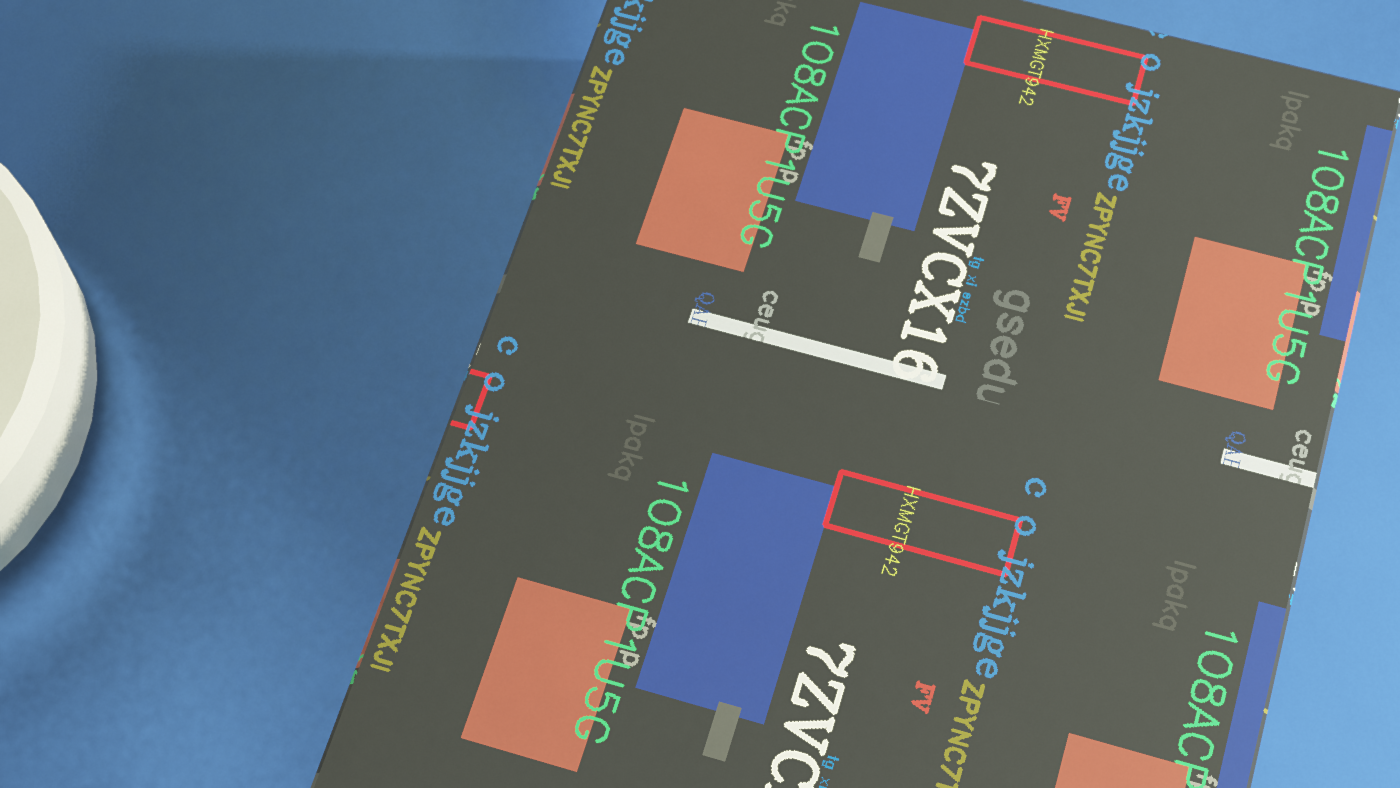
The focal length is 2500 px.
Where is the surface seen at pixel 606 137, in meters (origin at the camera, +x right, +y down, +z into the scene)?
(-0.018, -0.051, 0.495)

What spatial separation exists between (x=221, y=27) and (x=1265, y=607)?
277mm

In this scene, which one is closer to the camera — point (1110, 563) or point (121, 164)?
point (1110, 563)

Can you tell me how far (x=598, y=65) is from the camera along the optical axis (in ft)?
1.646

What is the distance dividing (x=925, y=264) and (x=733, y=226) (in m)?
0.038

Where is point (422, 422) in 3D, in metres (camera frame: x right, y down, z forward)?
(-0.060, 0.006, 0.537)

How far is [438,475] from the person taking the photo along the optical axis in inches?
18.35

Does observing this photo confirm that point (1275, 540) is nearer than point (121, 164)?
Yes

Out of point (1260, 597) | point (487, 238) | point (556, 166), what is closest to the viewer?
point (1260, 597)

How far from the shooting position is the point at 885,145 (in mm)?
493

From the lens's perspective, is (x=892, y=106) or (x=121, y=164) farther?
(x=121, y=164)

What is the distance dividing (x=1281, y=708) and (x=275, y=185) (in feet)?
0.808

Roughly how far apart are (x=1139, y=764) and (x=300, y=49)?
0.261 metres

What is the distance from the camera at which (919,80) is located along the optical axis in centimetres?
49.8

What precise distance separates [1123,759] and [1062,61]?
5.64 inches

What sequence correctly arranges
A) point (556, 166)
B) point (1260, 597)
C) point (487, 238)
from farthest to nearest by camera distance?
point (487, 238) → point (556, 166) → point (1260, 597)

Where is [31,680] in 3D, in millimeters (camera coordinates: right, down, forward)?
(-138, 59, 516)

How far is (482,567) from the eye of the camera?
45.8 centimetres

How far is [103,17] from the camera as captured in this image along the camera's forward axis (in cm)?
58.2

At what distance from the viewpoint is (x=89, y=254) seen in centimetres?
55.6

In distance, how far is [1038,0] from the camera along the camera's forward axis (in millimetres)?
577

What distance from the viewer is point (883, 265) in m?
0.482

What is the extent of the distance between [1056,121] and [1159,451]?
72 millimetres
